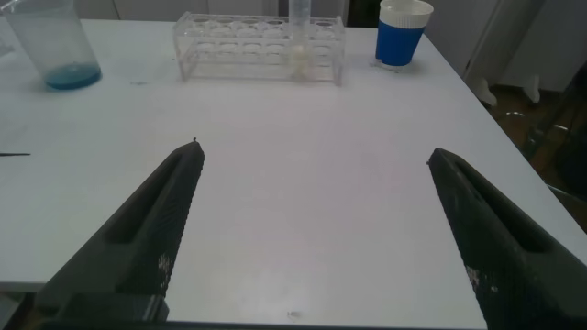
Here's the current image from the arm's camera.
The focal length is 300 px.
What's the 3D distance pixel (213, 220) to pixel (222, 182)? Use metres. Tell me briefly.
The vector from pixel (213, 220) to pixel (222, 182) has a length of 0.045 m.

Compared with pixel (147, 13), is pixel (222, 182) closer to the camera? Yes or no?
Yes.

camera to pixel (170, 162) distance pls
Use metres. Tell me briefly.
The camera sees pixel (170, 162) at a depth of 0.102 m.

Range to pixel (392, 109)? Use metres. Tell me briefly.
Pixel (392, 109) lies at roughly 0.400 m from the camera.

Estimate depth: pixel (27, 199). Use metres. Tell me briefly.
The estimated depth of pixel (27, 199) from the camera is 0.280 m.

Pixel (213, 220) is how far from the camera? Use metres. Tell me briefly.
Looking through the camera, pixel (213, 220) is about 0.268 m away.

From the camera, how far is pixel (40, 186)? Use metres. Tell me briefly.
From where the picture was taken, pixel (40, 186) is about 0.291 m away.

